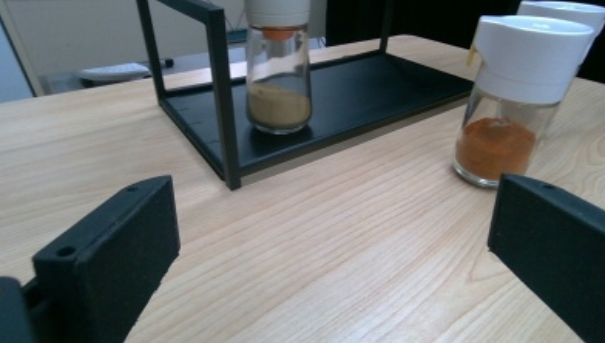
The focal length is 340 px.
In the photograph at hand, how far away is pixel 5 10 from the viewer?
45.30 inches

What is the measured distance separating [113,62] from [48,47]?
224mm

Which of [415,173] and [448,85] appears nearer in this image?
[415,173]

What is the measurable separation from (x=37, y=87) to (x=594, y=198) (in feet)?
5.587

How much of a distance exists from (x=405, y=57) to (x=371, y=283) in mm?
543

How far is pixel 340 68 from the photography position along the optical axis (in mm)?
541

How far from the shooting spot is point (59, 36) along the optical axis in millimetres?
1261

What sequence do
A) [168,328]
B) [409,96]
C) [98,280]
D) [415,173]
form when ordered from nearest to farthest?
1. [98,280]
2. [168,328]
3. [415,173]
4. [409,96]

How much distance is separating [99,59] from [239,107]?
1283mm

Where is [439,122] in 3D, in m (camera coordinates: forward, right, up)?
(0.420, 0.171, 0.061)

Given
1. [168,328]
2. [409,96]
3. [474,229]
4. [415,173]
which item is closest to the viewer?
[168,328]

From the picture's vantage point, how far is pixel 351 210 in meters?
0.285

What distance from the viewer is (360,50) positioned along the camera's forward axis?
67.5 centimetres

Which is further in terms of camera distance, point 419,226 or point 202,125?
point 202,125

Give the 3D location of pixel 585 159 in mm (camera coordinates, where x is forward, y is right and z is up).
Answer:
(355, 299, 12)

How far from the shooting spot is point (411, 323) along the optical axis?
7.97 inches

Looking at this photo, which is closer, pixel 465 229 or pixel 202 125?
pixel 465 229

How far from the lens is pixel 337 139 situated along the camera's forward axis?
368mm

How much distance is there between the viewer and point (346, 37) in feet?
5.267

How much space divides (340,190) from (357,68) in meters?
0.304

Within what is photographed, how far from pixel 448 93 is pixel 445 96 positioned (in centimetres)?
1.7

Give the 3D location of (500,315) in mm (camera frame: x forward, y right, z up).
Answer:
(207, 122, -89)

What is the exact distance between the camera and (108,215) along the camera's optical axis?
0.071 metres
